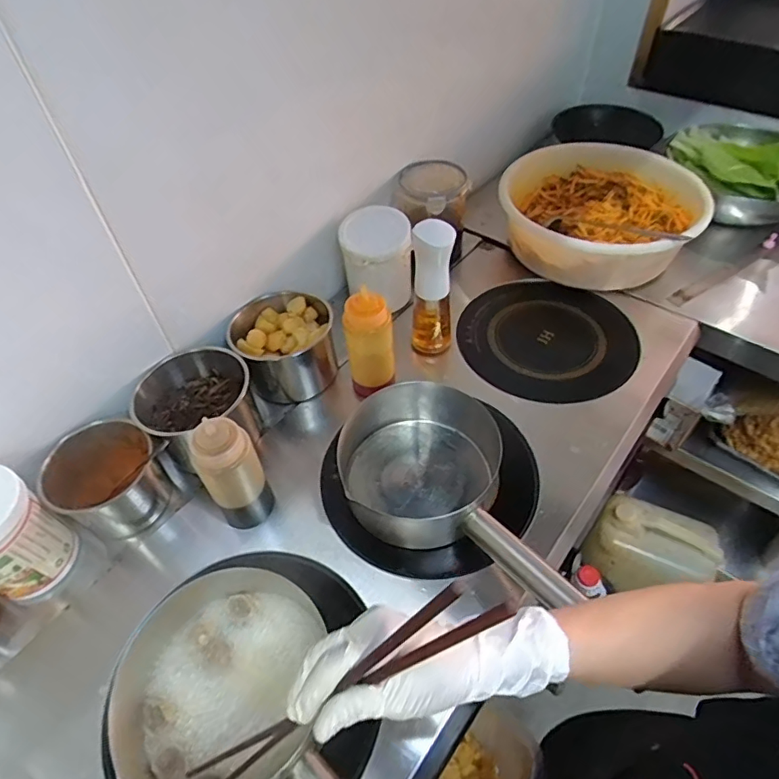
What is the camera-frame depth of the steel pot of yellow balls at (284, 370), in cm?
84.8
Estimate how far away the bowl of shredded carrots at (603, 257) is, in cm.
104.2
